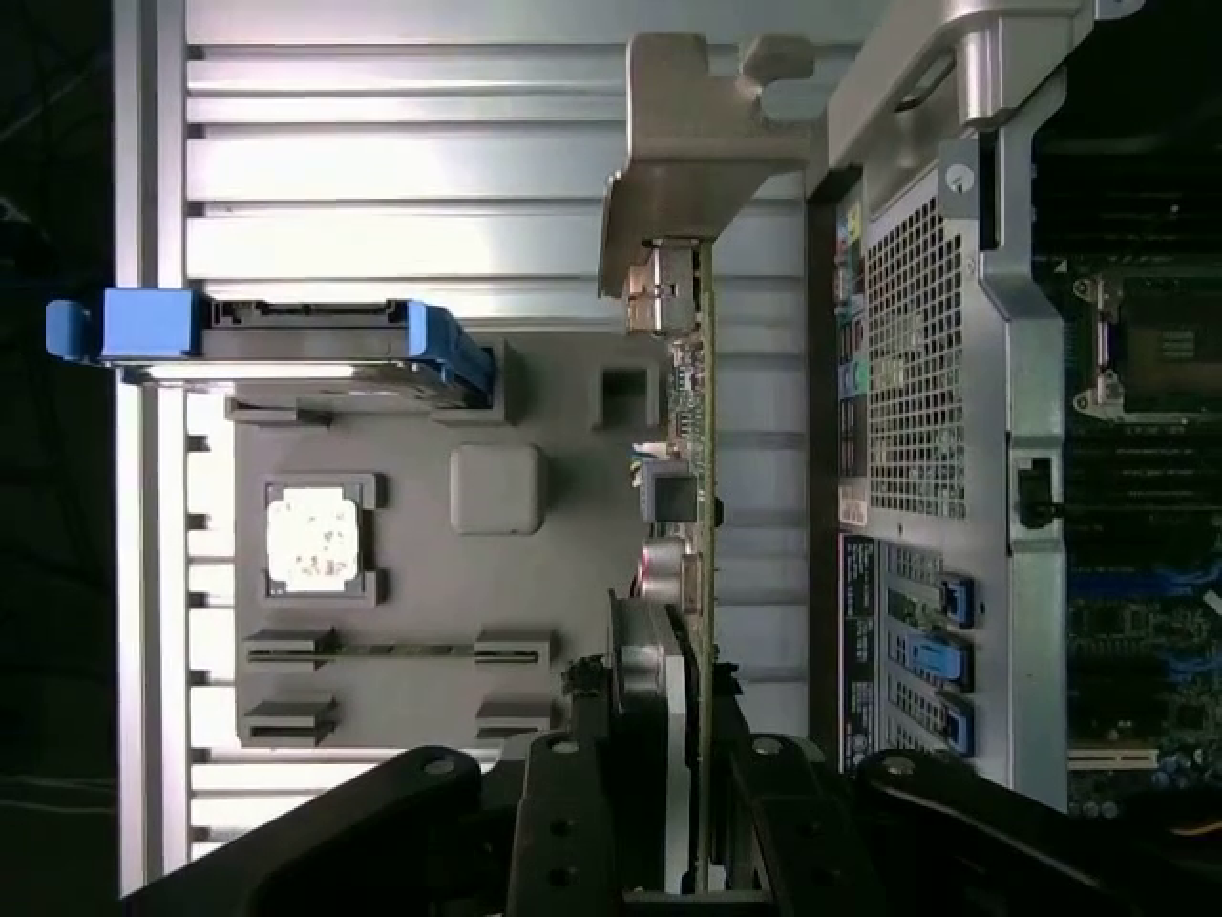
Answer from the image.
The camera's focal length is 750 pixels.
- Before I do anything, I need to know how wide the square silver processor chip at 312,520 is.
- about 4.5 centimetres
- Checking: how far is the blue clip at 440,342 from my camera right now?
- about 22.5 centimetres
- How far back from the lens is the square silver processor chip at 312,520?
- about 35.8 centimetres
